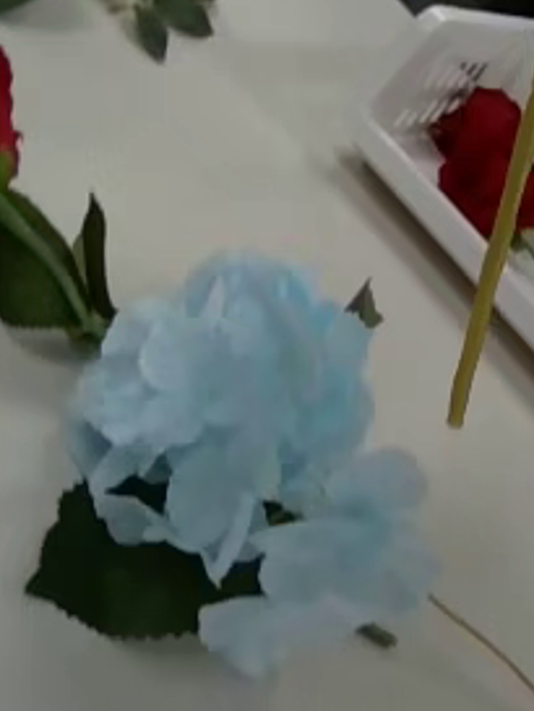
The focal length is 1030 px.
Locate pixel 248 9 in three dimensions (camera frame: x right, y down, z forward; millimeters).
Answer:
(-13, -273, 810)

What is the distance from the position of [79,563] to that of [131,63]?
366 mm

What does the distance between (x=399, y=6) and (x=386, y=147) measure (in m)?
0.457

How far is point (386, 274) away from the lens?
0.663 m

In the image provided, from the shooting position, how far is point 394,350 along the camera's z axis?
0.606 meters

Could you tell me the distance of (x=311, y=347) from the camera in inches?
13.63

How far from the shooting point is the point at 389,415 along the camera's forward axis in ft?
1.819

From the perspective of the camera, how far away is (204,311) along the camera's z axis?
37.1cm

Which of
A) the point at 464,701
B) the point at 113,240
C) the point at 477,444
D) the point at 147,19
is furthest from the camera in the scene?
the point at 147,19

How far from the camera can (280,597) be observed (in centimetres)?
35.0

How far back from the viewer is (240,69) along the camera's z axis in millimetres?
729

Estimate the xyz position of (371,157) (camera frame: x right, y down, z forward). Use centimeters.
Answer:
(7.4, -13.9, 71.4)

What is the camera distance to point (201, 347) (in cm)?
35.7

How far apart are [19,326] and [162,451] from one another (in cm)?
9.4

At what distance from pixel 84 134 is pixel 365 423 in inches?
11.05

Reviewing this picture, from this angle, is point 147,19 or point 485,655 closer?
point 485,655

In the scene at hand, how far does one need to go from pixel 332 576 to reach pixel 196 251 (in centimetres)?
24.5

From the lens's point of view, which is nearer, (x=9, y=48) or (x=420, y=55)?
(x=9, y=48)

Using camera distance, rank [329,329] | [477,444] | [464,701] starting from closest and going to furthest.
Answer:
[329,329]
[464,701]
[477,444]

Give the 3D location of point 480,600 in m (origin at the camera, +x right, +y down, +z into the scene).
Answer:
(0.106, 0.121, 0.497)

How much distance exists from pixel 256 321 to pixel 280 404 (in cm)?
3.5

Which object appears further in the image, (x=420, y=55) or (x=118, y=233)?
(x=420, y=55)

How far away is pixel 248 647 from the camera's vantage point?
0.371 meters
